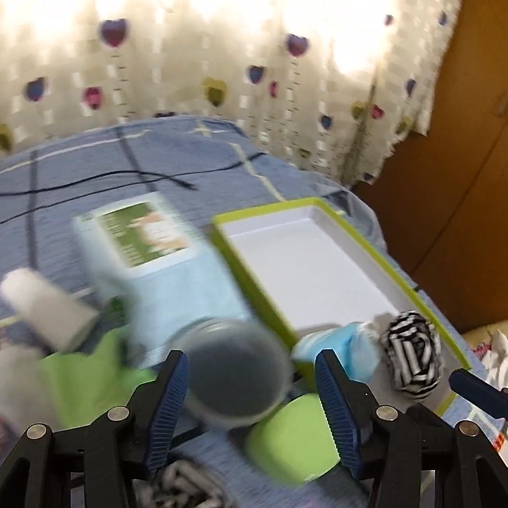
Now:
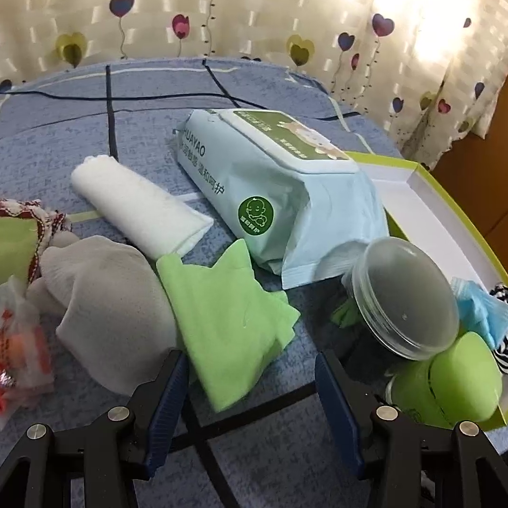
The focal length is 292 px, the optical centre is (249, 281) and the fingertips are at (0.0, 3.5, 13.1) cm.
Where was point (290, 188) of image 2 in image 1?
[127, 292]
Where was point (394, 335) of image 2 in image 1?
[208, 412]
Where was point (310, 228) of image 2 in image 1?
[145, 324]
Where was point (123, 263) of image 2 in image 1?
[27, 365]
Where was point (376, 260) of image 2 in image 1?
[191, 347]
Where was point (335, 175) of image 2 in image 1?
[169, 269]
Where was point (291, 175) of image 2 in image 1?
[124, 282]
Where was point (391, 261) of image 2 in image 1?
[206, 345]
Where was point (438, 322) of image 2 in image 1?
[264, 390]
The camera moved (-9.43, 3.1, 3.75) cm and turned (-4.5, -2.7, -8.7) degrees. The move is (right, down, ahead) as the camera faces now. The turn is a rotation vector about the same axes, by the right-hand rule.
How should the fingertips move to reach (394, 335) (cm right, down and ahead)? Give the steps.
Match in image 1: (208, 412)
Lens distortion: too large to triangulate
Depth ≈ 11.8 cm
Right of the camera ≈ 6.5 cm
Down from the camera ≈ 2.4 cm
From the fingertips = (right, down, depth) − fingertips = (6.5, 2.4, 11.8) − (0.0, 3.5, 13.1) = (6.5, -1.1, -1.3) cm
Between the fingers? no
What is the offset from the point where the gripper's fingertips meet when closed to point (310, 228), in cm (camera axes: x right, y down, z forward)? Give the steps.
Match in image 1: (145, 324)
Lens distortion: small
Corrected for the turn = (145, 324) rotated by (4.5, 2.7, 8.7) degrees = (157, 286)
Parallax in x = 157 − 310 = -153 px
Pixels from centre = 157 − 249 = -92 px
Depth = (focal length × move right − pixels from centre × move ahead) ÷ parallax = (292 × (-9.43) − (-92) × 3.75) ÷ (-153) = (-2753.56 − (-345)) ÷ (-153) = -2408.56 ÷ (-153) = 15.7 cm
Right of the camera = (x − centre x) × depth ÷ focal length = (310 − 249) × 15.7 ÷ 292 = 3.3 cm
Down from the camera = (y − centre y) × depth ÷ focal length = (228 − 281) × 15.7 ÷ 292 = -2.8 cm
From the fingertips = (right, down, depth) − fingertips = (3.3, -2.8, 15.7) − (0.0, 3.5, 13.1) = (3.3, -6.3, 2.6) cm
Between the fingers? no
